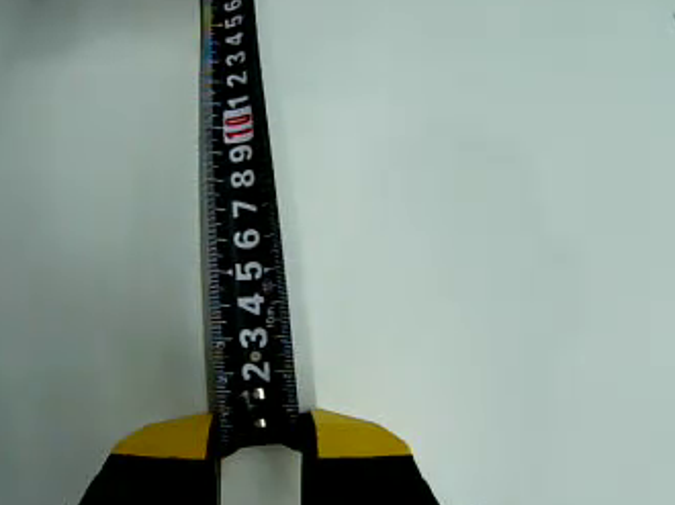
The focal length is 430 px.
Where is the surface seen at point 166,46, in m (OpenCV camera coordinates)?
(-0.068, -0.083, 0.151)

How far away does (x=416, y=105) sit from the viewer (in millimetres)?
163

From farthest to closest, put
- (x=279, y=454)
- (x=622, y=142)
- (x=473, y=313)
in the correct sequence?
(x=622, y=142) → (x=473, y=313) → (x=279, y=454)

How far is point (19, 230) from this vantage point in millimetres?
128

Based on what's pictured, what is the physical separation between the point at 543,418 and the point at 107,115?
206mm

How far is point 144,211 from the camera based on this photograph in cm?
13.8

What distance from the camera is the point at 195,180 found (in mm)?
143

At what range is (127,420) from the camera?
0.408 ft

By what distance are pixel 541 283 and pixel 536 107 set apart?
0.256ft

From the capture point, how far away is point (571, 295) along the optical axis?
0.160 metres

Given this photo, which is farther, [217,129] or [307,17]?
[307,17]

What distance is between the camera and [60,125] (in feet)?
0.451

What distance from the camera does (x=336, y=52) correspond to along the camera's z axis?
16.2cm

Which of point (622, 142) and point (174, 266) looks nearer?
point (174, 266)

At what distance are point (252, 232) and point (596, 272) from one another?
0.473 feet

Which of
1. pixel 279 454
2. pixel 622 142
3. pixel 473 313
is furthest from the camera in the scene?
pixel 622 142

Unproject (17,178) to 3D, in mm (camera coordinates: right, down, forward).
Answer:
(-121, -25, 131)

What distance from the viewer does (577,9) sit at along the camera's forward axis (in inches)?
7.76

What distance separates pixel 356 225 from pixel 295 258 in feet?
0.079

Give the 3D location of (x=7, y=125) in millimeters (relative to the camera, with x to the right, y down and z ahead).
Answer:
(-133, -49, 133)

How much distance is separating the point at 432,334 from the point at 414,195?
0.050 meters

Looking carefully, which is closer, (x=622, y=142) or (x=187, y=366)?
(x=187, y=366)

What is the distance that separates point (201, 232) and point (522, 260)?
0.119 meters
